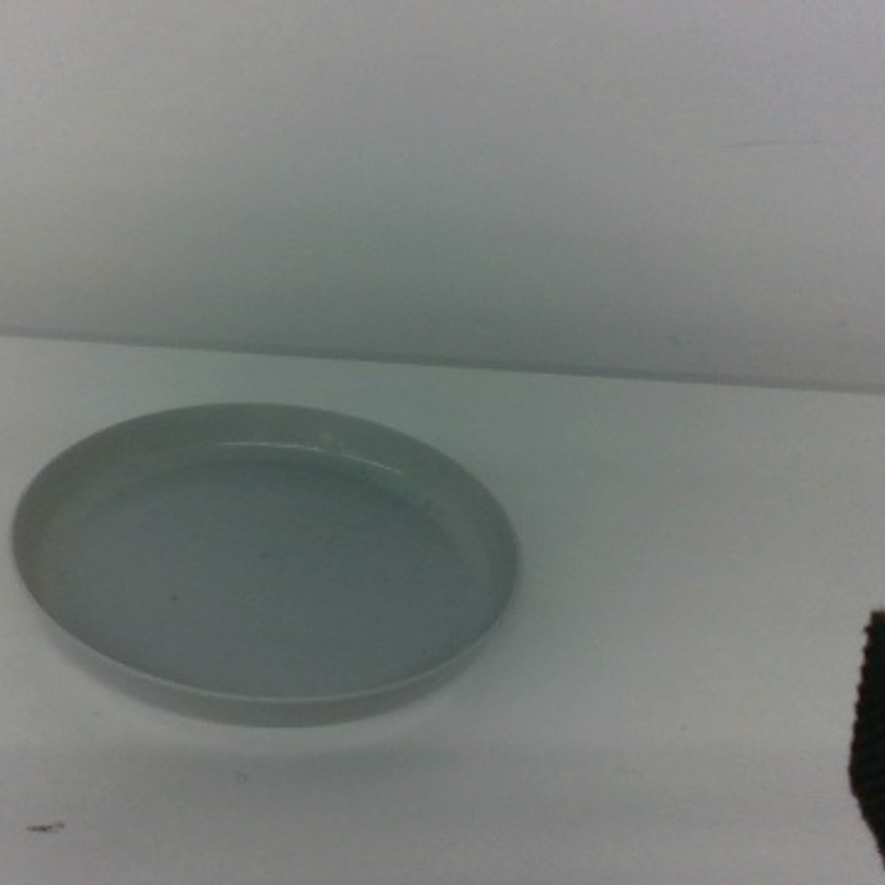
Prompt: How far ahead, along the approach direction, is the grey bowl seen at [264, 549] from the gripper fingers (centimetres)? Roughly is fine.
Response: 29

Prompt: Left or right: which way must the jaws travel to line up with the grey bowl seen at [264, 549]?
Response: left

